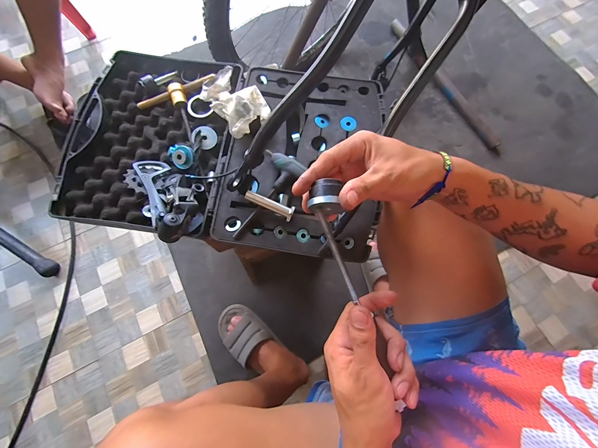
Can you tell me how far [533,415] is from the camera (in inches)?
9.14

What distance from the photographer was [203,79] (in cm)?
46.3

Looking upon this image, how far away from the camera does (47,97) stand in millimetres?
809

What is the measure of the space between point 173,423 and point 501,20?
5.748 feet

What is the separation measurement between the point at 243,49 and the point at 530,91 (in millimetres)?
1155

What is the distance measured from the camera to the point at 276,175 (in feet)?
1.386

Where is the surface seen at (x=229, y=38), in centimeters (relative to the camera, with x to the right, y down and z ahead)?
(-17.6, -46.9, 64.3)

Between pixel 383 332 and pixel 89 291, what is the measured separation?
938mm

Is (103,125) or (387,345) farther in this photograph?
(103,125)

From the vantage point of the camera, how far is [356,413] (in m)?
0.232

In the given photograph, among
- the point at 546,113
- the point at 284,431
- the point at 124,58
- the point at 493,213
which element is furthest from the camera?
the point at 546,113

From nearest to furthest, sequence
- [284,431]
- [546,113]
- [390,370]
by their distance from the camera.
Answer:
[390,370], [284,431], [546,113]

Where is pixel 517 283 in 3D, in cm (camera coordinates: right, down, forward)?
(70.0, 19.2, 81.8)

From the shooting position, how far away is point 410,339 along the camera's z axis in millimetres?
455

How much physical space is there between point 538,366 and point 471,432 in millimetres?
104

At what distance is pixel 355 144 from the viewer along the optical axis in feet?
0.861

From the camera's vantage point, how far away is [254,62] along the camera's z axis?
1021 millimetres

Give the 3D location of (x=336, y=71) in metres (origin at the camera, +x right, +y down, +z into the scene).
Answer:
(0.156, -0.642, 1.069)

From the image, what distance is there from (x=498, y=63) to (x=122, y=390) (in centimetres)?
180.9

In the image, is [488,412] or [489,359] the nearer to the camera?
[488,412]

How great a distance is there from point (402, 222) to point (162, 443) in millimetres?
408

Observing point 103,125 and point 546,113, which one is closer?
point 103,125

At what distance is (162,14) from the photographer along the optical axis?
120.8 cm
